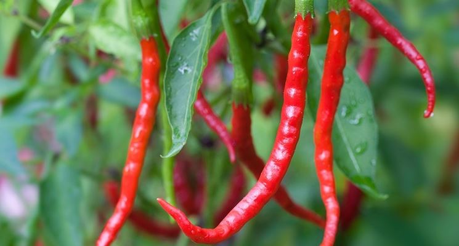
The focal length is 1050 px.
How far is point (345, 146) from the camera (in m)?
0.60
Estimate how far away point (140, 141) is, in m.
0.60
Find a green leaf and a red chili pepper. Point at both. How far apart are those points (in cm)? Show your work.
Green leaf: pixel (350, 125), depth ≈ 60.8 cm
Red chili pepper: pixel (278, 150), depth ≈ 55.2 cm
Difference across the image ≈ 4.6 cm
Depth difference = 60.8 − 55.2 = 5.6 cm
Distance = √(difference across the image² + depth difference²) = √(4.6² + 5.6²) = 7.2 cm
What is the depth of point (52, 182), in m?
0.78
